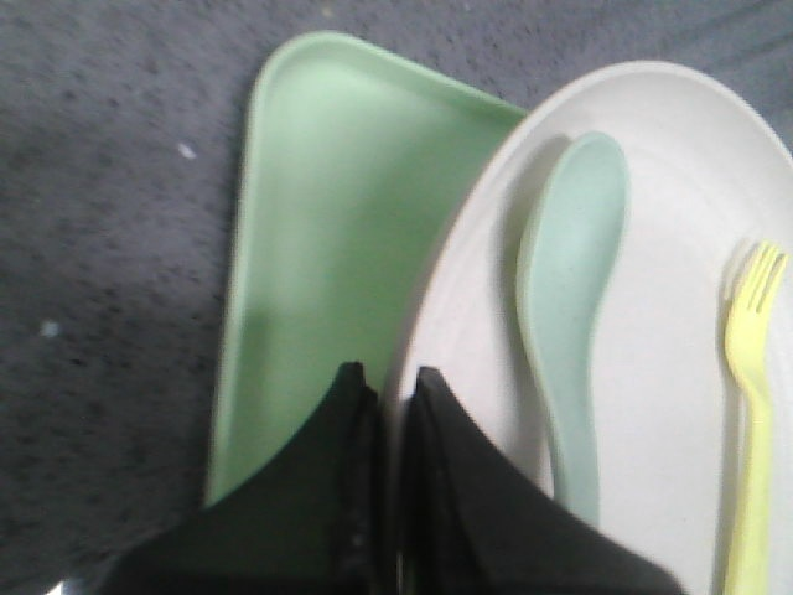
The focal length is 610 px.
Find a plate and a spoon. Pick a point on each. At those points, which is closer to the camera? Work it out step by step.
Plate: pixel (711, 170), depth ≈ 21.1 cm
Spoon: pixel (574, 229), depth ≈ 17.7 cm
Comparison: 17.7 < 21.1
Closer to the camera: spoon
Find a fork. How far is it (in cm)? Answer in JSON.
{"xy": [750, 312], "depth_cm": 22.9}
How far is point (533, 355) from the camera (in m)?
0.167
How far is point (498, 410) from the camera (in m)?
0.163
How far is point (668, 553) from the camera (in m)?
0.198
